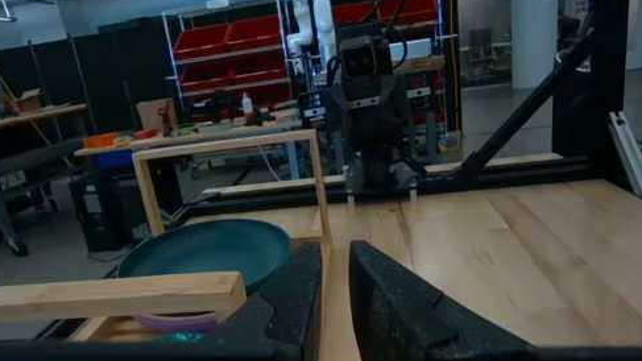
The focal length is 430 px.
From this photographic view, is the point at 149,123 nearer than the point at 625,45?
No

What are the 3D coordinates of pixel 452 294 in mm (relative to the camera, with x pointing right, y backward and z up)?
(137, -447, -119)

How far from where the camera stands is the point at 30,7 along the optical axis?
4.777 m

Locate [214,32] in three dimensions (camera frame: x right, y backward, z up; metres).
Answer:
(-1.048, -4.148, 1.447)

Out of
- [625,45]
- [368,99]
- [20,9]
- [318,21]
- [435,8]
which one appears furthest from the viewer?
[20,9]

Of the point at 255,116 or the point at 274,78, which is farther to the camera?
the point at 274,78

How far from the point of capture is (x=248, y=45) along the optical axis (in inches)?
157.78

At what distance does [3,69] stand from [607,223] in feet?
18.489

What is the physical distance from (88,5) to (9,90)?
129.5 cm

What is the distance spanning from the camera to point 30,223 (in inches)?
159.42

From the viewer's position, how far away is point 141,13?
4.816 metres

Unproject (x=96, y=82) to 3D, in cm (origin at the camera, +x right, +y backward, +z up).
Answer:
(-232.8, -432.6, 101.9)

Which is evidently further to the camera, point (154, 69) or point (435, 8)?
point (154, 69)

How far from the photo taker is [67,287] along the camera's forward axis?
193mm

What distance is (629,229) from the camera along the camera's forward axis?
1.772 ft

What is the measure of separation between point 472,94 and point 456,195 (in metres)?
4.824

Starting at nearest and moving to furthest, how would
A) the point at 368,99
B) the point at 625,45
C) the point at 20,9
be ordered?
the point at 368,99 → the point at 625,45 → the point at 20,9

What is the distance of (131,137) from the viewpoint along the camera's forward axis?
344.7 cm

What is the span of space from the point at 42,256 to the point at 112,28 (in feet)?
7.890

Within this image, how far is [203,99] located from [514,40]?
3.470 meters

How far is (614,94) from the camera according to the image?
0.689 m

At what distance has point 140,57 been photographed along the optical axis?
4275 mm

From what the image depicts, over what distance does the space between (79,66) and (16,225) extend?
1740 mm
